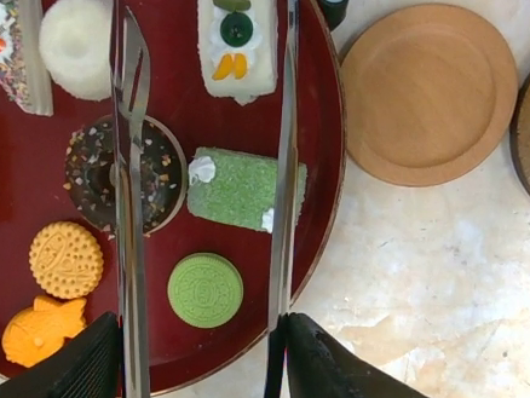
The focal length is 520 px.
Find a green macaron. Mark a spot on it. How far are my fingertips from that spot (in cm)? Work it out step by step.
Where the fingertips would meet: at (203, 327), depth ≈ 14.9 cm
Green macaron: at (203, 288), depth ≈ 30.6 cm
Ahead = object depth - fingertip depth = 30.6 - 14.9 = 15.7 cm
Right of the fingertips ≈ 0.0 cm
Down from the fingertips ≈ -0.2 cm
Distance = √(ahead² + right² + down²) = √(15.7² + 0.0² + (-0.2)²) = 15.7 cm
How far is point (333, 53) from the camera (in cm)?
25.1
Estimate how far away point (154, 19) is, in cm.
29.1
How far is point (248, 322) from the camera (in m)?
0.306
